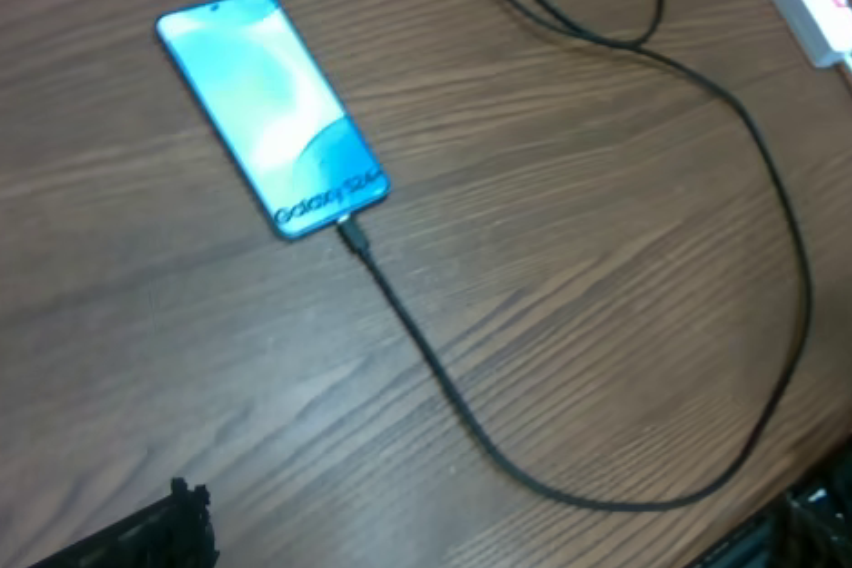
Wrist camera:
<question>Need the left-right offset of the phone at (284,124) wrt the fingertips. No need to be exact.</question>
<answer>Left: 0.13 m</answer>
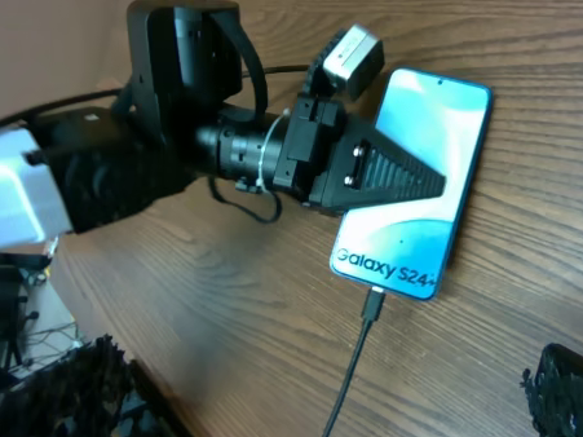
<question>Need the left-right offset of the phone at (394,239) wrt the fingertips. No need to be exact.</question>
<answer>Right: 0.04 m</answer>
